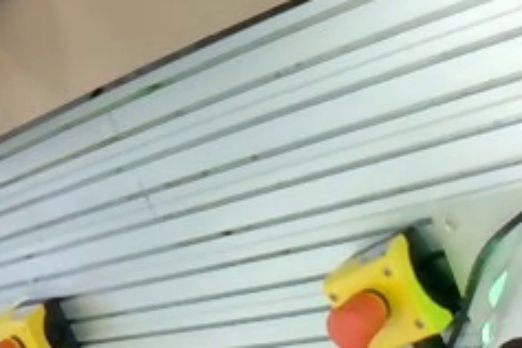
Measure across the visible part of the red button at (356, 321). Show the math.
True size ≈ 4.8 cm
Opposite edges: (336, 343), (381, 297)
Size in pixels = √((381 − 336)² + (343 − 297)²) = 64 px
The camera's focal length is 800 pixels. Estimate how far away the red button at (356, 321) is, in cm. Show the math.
Distance = focal length × true size ÷ size in pixels = 800 × 4.8 ÷ 64 = 60.0 cm
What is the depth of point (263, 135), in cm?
67.8
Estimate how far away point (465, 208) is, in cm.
60.4
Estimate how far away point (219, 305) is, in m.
0.784
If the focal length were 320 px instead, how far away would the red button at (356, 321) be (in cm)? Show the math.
Distance = focal length × true size ÷ size in pixels = 320 × 4.8 ÷ 64 = 24.0 cm
